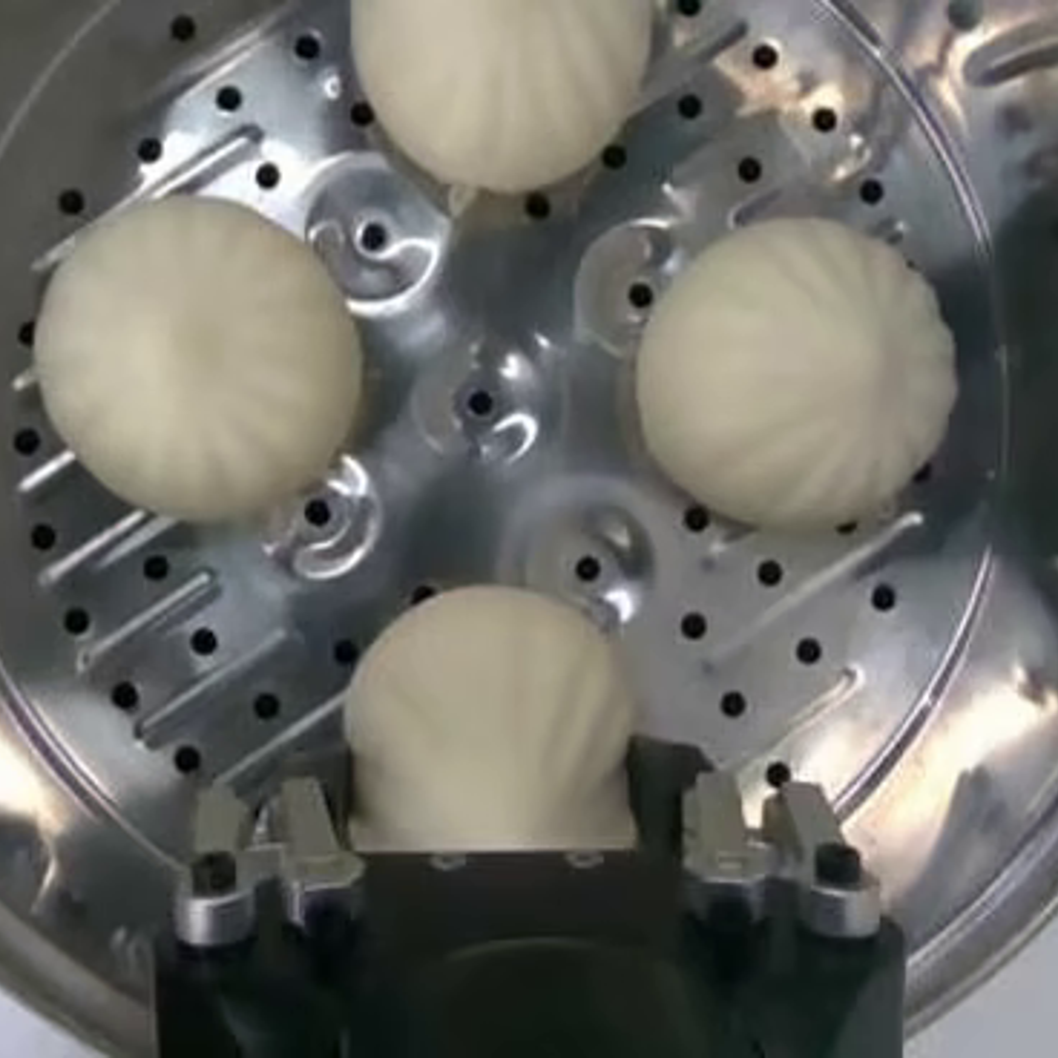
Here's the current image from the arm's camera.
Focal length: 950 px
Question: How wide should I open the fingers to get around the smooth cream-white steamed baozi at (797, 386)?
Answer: 6.8 centimeters

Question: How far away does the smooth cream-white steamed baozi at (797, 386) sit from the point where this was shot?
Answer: 19.6 centimeters

